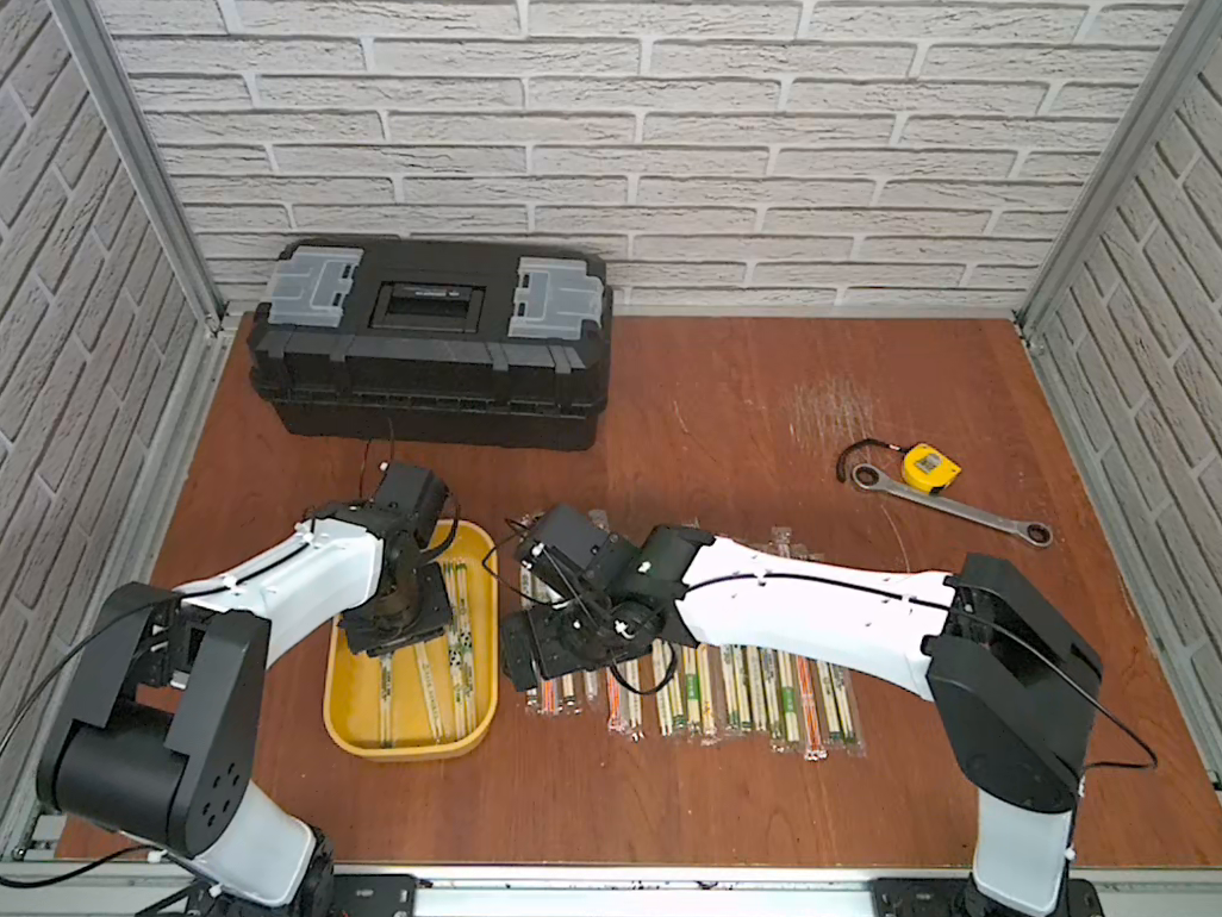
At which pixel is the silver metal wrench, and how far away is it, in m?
(872, 479), 1.053 m
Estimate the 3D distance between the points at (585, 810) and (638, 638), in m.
0.29
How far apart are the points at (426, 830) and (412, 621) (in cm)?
19.7
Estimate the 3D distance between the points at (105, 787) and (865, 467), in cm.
86.7
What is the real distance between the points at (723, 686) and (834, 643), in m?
0.39
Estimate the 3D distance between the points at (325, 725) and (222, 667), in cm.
37.8
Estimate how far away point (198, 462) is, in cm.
107.0
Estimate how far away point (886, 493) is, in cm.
104.3
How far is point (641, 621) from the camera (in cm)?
61.3
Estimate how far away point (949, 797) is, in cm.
83.0
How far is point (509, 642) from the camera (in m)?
0.76
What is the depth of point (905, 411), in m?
1.13
